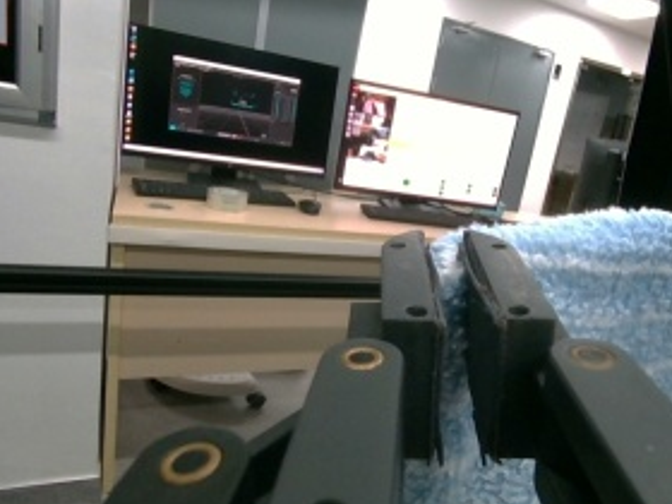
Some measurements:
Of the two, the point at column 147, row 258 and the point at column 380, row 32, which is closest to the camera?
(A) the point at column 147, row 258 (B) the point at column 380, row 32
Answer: A
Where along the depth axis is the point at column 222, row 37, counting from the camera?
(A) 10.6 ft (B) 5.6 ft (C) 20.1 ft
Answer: B
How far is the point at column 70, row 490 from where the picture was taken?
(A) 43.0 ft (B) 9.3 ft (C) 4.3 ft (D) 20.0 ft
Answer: C
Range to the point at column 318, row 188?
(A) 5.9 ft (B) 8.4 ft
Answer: A
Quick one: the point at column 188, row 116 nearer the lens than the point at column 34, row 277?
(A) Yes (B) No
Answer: B
